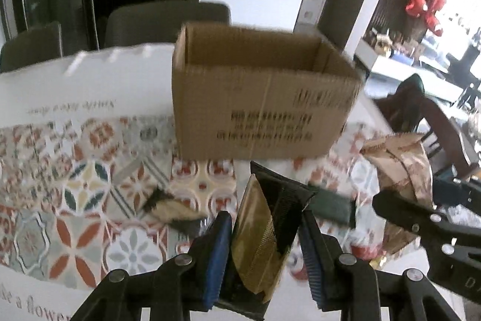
Tell me if the black-gold packet @ (274, 202) is wider than 10 mm. Reply YES or NO. YES
Which is the closer of the two, the black-gold packet @ (274, 202) or the cardboard box @ (251, 93)? The black-gold packet
